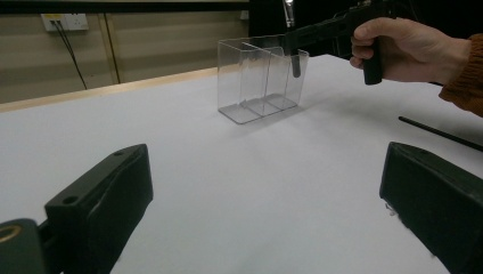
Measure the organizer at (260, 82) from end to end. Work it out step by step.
True size ≈ 12.0 cm
Opposite edges: (263, 37), (263, 117)
Size in pixels = 117 - 37 = 80 px
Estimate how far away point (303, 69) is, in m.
0.369
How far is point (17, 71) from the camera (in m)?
1.109
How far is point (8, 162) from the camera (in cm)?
25.2
